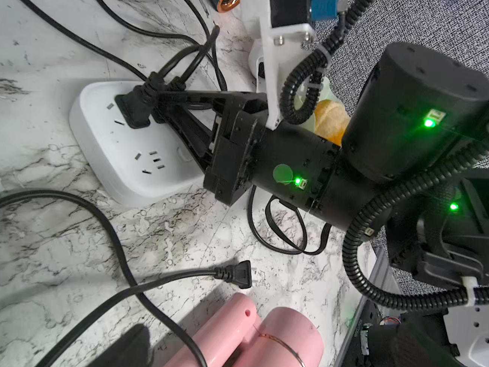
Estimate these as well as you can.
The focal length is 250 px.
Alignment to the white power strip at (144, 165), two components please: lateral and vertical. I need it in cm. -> 9.9 cm left, 1.6 cm up.
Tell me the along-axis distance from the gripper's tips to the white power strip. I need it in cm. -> 12.5 cm.
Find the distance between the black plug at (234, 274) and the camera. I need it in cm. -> 25.5 cm.
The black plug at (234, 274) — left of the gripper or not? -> Yes.
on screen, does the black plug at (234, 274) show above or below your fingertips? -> Above.
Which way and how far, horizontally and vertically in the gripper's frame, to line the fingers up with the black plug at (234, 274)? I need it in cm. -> 3.4 cm left, 9.6 cm down.
